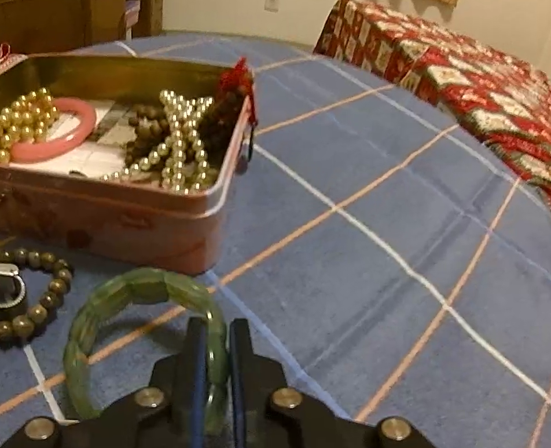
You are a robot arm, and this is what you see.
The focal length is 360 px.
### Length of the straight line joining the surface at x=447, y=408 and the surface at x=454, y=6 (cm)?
The distance is about 267.0 cm.

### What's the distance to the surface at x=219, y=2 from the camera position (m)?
1.924 m, roughly.

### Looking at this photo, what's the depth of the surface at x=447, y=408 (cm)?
It's 13.8 cm away.

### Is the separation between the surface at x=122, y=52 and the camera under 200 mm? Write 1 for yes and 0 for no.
0

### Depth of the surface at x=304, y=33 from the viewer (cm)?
I'd say 211.9 cm.

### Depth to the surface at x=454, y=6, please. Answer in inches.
Close to 75.1 in.

